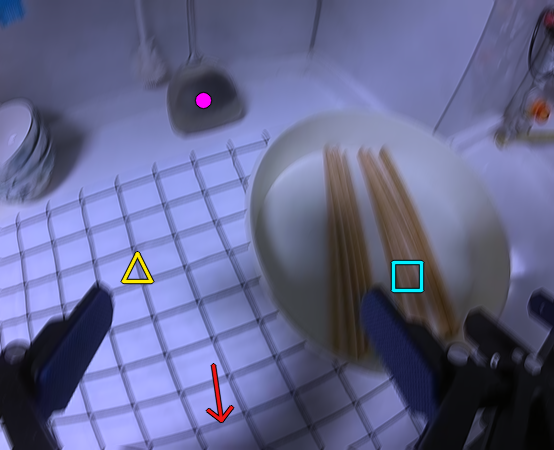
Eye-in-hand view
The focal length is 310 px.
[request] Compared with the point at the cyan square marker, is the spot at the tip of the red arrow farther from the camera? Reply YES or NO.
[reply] NO
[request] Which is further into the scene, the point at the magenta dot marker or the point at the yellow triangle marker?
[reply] the point at the magenta dot marker
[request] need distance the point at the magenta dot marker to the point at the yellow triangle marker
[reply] around 21.1 centimetres
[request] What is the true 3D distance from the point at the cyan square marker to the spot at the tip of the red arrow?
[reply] around 22.4 centimetres
